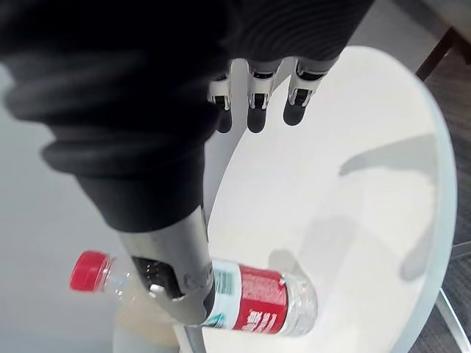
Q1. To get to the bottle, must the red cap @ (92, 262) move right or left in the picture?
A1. right

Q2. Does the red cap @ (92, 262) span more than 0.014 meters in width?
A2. yes

